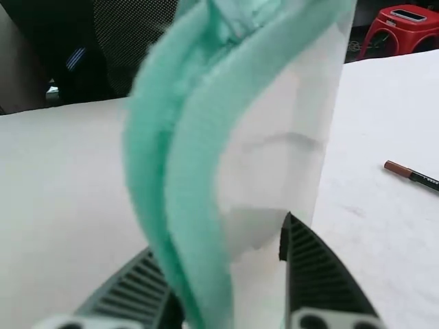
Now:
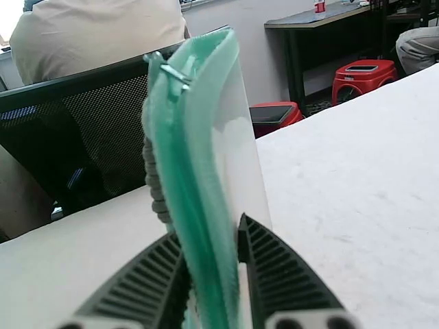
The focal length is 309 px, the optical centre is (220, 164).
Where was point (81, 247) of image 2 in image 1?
[78, 143]
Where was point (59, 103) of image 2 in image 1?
out of view
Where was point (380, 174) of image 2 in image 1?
[411, 151]
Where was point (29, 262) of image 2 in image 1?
[20, 144]
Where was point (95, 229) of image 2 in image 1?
[95, 126]
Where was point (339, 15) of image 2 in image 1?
out of view
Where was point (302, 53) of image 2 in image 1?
out of view
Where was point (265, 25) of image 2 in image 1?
out of view
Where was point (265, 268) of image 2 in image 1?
on the gripper
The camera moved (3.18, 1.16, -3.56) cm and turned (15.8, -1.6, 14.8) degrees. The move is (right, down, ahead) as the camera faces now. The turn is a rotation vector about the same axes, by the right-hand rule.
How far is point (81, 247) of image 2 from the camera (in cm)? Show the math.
Same point in image 1: (78, 143)
Lens distortion: small
Corrected for the turn = (78, 143) rotated by (-15.8, 1.6, -14.8) degrees = (94, 265)
Shift in y = 265 − 247 = 18 px
Pixels from centre = 265 − 164 = 101 px
Depth = (focal length × move down − pixels from centre × move ahead) ÷ shift = (309 × 1.16 − 101 × (-3.56)) ÷ 18 = (358.44 − (-359.56)) ÷ 18 = 718 ÷ 18 = 39.9 cm
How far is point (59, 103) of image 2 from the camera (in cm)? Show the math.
Same point in image 1: out of view, so can't triangulate
Depth ≈ 51.2 cm
